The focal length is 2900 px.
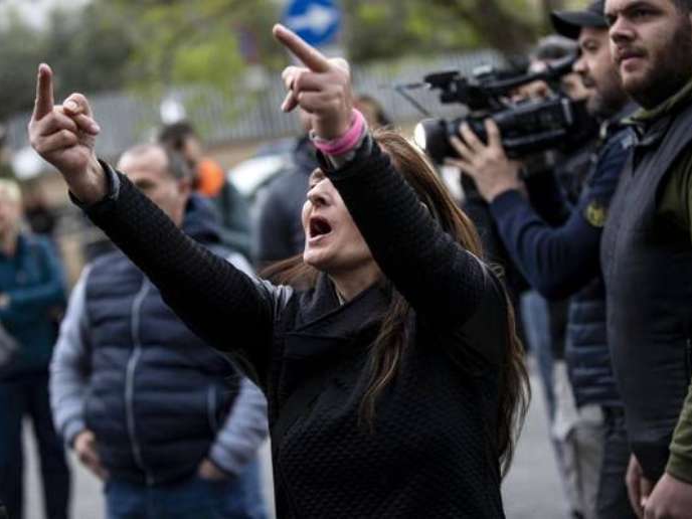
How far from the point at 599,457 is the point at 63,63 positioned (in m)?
48.5

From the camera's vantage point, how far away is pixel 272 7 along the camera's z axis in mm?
40195

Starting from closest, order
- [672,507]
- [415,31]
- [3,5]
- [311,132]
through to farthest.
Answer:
[311,132], [672,507], [415,31], [3,5]

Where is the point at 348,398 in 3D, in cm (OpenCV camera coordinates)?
(1, 28, 581)

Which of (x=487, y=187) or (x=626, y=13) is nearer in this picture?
(x=626, y=13)

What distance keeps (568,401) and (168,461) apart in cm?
146

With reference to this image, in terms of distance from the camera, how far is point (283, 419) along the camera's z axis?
598 centimetres

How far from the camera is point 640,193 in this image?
23.4 feet

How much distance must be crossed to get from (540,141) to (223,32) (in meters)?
22.0

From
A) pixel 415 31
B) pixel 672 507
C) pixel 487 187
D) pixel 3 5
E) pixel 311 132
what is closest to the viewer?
pixel 311 132

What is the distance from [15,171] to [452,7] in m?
25.9

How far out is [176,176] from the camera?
10.2 m

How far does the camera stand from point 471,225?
627 cm

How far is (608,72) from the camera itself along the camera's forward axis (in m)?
9.10

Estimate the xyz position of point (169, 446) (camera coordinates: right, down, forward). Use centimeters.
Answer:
(-59, 62, 968)

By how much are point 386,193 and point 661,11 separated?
6.46 feet

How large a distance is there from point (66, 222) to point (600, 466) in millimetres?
34985

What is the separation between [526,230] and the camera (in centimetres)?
864

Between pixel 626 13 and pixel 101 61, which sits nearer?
pixel 626 13

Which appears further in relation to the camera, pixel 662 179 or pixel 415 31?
pixel 415 31

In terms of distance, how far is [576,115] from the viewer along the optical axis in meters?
9.36

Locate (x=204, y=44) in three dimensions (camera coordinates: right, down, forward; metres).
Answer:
(-1.52, -2.31, 31.11)

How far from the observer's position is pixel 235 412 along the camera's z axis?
974 centimetres
